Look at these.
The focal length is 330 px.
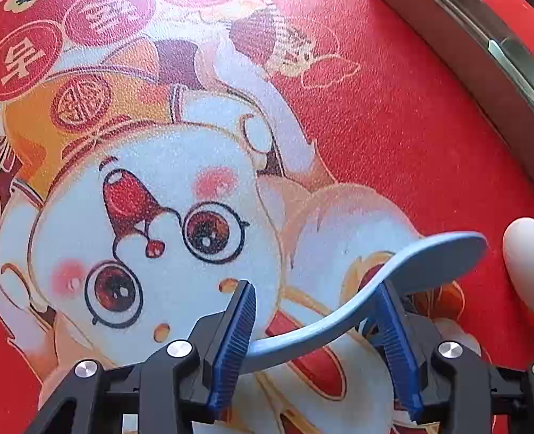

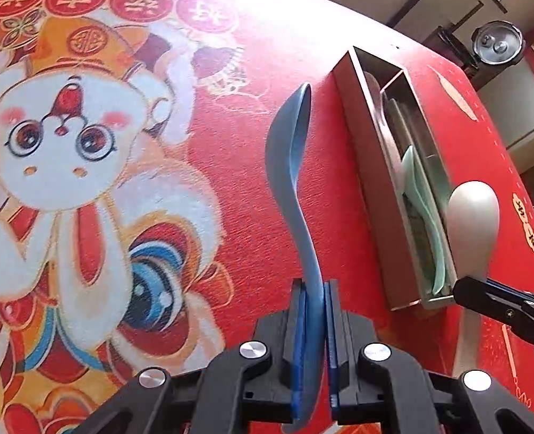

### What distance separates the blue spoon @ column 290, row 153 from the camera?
4.8 inches

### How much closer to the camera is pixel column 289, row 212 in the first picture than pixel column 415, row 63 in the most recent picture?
12.9 inches

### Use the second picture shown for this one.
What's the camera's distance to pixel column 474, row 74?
43.0 inches

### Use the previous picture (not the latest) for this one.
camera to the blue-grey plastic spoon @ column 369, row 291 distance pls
4.5 inches

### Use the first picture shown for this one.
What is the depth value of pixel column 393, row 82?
7.8 inches

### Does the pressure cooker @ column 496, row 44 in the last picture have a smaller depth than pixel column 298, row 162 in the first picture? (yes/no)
No

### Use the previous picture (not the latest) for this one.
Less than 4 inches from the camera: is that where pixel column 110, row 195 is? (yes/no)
No

